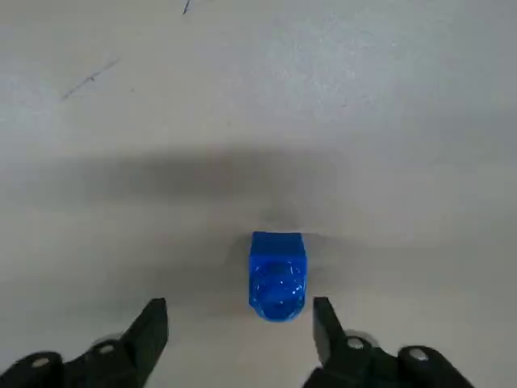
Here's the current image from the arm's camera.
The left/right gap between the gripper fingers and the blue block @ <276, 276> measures 0.7 inches right.
